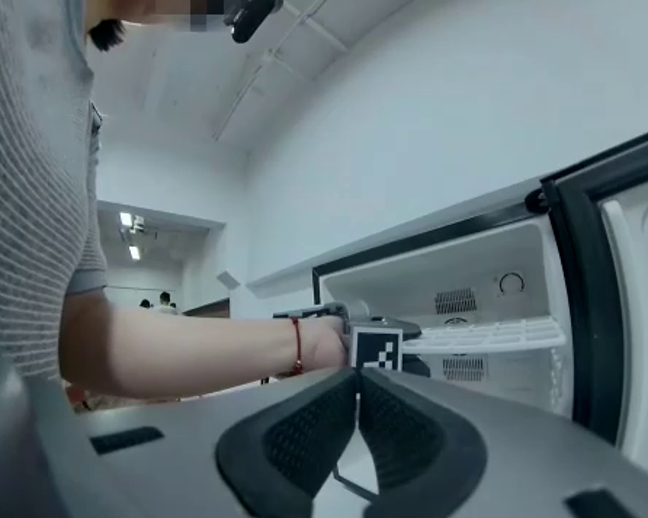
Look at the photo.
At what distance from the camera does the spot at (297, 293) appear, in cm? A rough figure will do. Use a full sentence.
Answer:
The spot at (297, 293) sits 170 centimetres from the camera.
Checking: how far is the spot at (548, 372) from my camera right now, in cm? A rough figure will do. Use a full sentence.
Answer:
Along the camera's viewing axis, the spot at (548, 372) is 25 centimetres out.
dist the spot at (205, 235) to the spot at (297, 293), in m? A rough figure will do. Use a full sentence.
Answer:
The real-world distance between the spot at (205, 235) and the spot at (297, 293) is approximately 3.08 metres.
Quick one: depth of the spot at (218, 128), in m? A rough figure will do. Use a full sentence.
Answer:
The spot at (218, 128) is at a depth of 2.33 metres.
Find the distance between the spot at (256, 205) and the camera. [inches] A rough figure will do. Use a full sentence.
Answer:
The depth of the spot at (256, 205) is 87 inches.
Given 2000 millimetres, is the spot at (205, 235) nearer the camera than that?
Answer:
No
